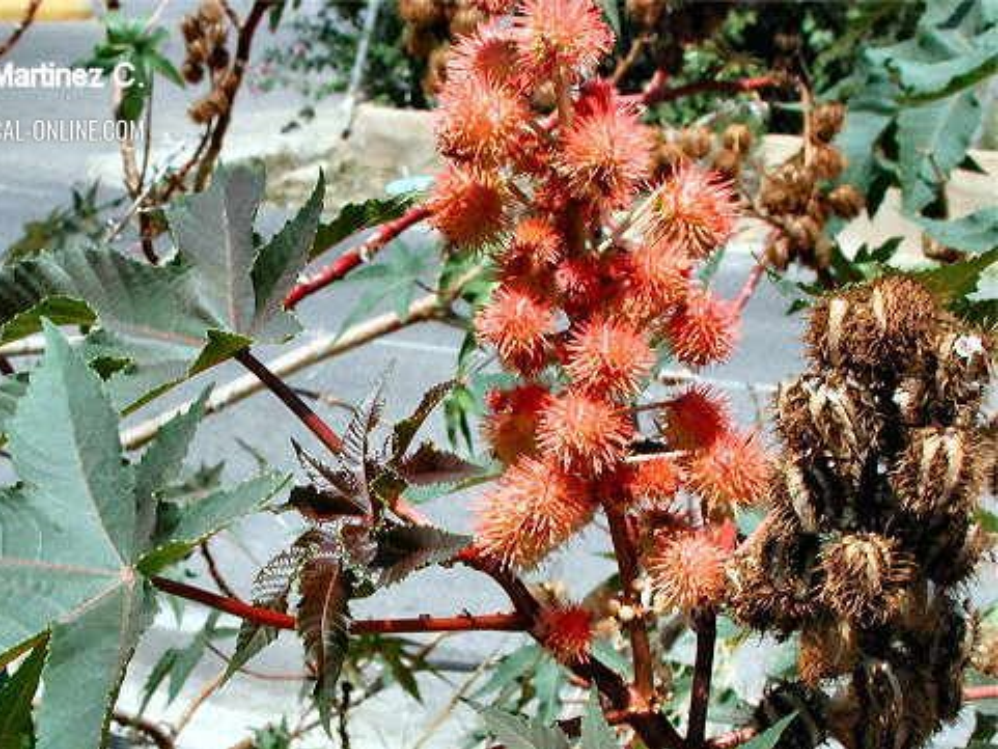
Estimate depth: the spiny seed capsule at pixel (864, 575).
about 553 millimeters
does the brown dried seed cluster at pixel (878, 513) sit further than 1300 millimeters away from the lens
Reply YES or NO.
NO
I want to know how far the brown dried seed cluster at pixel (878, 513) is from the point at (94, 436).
about 181 millimeters
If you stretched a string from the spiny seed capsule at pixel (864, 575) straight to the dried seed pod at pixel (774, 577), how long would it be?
about 30 millimeters
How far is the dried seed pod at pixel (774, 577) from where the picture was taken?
about 579 millimeters
